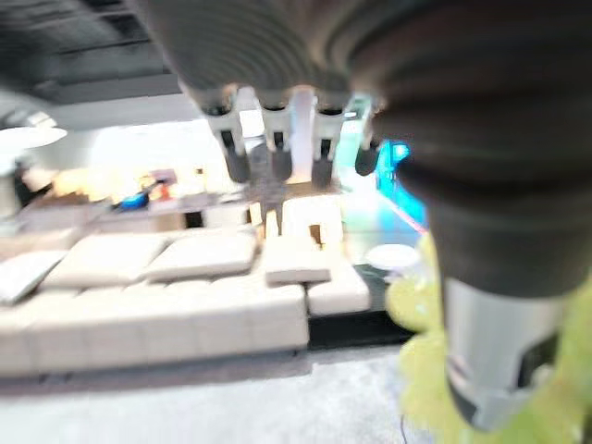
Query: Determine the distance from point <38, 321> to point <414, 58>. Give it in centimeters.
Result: Roughly 181.8cm in a straight line.
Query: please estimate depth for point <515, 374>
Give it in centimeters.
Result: Depth: 7.7cm.
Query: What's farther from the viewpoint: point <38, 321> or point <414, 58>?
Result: Looks like point <38, 321>.
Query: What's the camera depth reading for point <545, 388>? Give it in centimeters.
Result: About 9.3cm.
